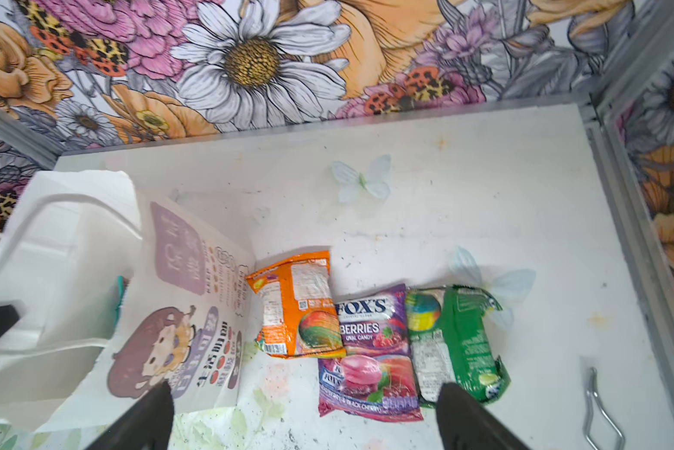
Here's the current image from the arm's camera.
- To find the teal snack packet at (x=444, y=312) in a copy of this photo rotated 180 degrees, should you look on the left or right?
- Left
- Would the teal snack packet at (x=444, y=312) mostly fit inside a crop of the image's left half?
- No
